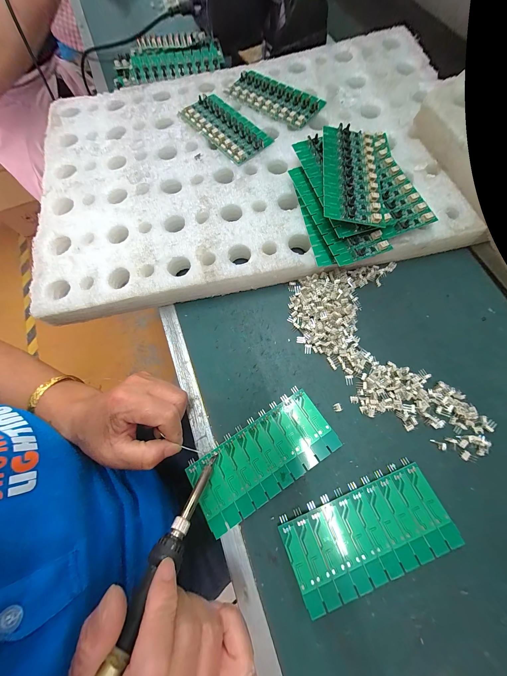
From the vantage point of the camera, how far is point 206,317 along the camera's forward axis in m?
0.278

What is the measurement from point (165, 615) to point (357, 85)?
583mm

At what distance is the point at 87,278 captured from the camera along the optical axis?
0.266 meters

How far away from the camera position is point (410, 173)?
280mm

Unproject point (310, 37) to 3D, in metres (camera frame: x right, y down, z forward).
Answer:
(0.096, -0.506, 0.388)

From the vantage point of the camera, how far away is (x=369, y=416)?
0.760 ft

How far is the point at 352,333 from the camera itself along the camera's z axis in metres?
0.255

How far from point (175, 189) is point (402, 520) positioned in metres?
0.427

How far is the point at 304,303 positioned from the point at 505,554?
0.280 meters

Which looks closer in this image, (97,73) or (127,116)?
(127,116)

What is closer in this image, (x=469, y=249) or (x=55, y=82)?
(x=469, y=249)

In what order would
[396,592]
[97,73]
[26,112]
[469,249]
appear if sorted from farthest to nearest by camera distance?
[26,112] > [97,73] > [469,249] > [396,592]

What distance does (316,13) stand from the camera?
0.365 metres

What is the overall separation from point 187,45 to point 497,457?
69.7 centimetres

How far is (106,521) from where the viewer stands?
0.216 metres

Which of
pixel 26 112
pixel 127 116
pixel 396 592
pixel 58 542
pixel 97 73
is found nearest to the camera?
pixel 58 542

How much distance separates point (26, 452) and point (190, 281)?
0.649ft

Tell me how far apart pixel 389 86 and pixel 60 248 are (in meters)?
0.486

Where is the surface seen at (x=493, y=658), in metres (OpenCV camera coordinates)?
(0.186, 0.248, 0.178)

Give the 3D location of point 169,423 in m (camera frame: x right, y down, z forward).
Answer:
(-0.071, 0.072, 0.195)

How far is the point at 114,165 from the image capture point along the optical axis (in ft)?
1.035

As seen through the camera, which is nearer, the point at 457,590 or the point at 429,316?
the point at 457,590

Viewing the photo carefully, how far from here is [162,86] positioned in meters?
0.359
